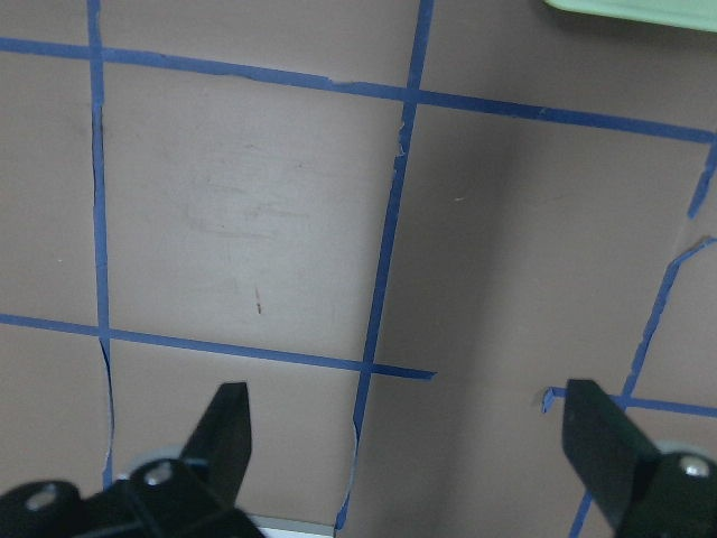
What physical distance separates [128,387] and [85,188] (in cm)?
18.8

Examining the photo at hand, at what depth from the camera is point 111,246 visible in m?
0.445

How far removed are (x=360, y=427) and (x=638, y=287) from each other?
27.8 centimetres

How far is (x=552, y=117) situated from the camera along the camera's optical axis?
1.311 feet

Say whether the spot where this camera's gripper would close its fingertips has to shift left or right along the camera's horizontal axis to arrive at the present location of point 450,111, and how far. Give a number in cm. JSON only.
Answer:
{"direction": "right", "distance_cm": 5.2}

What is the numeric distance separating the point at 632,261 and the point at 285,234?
290 millimetres

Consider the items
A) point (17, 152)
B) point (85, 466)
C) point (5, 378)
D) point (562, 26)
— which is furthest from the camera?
point (85, 466)

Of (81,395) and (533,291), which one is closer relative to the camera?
(533,291)

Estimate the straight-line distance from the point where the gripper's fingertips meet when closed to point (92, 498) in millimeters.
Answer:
87

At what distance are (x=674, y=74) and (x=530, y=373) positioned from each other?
0.267m

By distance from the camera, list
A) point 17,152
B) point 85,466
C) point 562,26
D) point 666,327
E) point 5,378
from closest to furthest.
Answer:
1. point 562,26
2. point 17,152
3. point 666,327
4. point 5,378
5. point 85,466

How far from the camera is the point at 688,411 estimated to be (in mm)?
481

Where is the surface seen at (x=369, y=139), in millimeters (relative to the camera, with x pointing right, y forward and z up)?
(1, 410, 100)

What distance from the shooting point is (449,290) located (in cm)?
44.9

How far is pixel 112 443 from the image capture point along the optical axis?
0.516m

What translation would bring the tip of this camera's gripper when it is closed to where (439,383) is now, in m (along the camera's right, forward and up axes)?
(0.055, 0.321, -0.068)

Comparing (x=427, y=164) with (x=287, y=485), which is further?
(x=287, y=485)

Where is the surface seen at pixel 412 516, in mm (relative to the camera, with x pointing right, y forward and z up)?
(46, 533, -253)

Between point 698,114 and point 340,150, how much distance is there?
0.274 m

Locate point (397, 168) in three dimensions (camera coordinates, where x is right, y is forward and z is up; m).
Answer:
(0.023, 0.416, 0.078)

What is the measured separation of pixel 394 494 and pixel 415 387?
12.6 centimetres

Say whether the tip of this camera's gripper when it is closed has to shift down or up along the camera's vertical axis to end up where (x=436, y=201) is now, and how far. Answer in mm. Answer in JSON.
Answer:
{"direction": "up", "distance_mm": 92}

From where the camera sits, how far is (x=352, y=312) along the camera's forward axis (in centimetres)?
45.9

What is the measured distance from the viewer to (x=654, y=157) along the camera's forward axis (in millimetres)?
407

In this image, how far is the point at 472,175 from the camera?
0.416m

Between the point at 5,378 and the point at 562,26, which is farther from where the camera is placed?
the point at 5,378

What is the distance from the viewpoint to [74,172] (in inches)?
16.75
